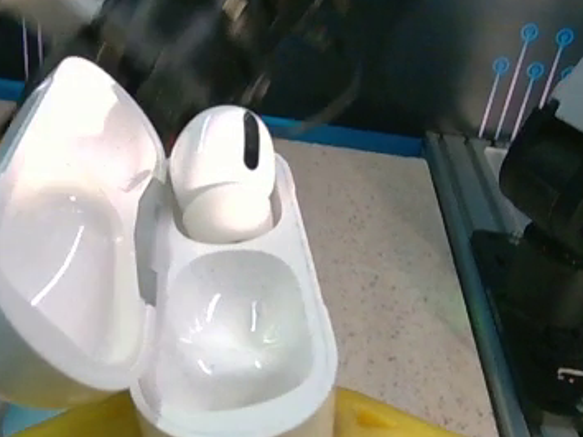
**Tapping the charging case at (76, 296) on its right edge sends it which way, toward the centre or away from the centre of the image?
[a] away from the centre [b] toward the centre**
a

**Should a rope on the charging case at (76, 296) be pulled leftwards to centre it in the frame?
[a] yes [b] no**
b

